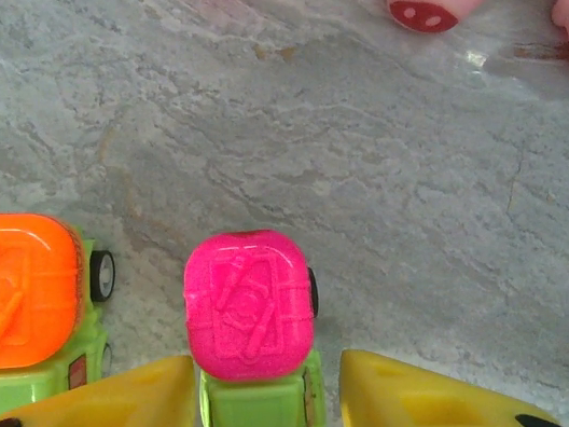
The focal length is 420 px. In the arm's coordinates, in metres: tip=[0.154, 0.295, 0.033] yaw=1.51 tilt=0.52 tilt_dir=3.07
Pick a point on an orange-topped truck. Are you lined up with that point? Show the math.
Orange-topped truck: at (3, 291)
Where the gripper would land: (268, 373)
Error right in the picture: about -0.047 m
Error up in the picture: about 0.020 m
Picture right, in the arm's axes = (cos(yaw), sin(yaw)) = (cos(1.51), sin(1.51)) = (0.061, 0.998)
Picture up, in the arm's axes = (-sin(yaw), cos(yaw)) = (-0.998, 0.061)
Move = error right * picture right + error up * picture up = -0.047 * (0.061, 0.998) + 0.020 * (-0.998, 0.061) = (-0.023, -0.046) m
Target = tip + move = (0.154, 0.295) + (-0.023, -0.046) = (0.131, 0.249) m
Length of the move = sqrt((-0.023)^2 + (-0.046)^2) = 0.051 m
Lined up (within 0.02 m)? 0.051 >= 0.02, so no
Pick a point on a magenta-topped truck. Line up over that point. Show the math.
Magenta-topped truck: at (247, 316)
Where the gripper would land: (268, 373)
Error right in the picture: about -0.004 m
Error up in the picture: about 0.015 m
Picture right, in the arm's axes = (cos(yaw), sin(yaw)) = (cos(1.51), sin(1.51)) = (0.061, 0.998)
Picture up, in the arm's axes = (-sin(yaw), cos(yaw)) = (-0.998, 0.061)
Move = error right * picture right + error up * picture up = -0.004 * (0.061, 0.998) + 0.015 * (-0.998, 0.061) = (-0.015, -0.003) m
Target = tip + move = (0.154, 0.295) + (-0.015, -0.003) = (0.139, 0.292) m
Length of the move = sqrt((-0.015)^2 + (-0.003)^2) = 0.015 m
Lined up before the move (within 0.02 m)? 0.015 < 0.02, so yes
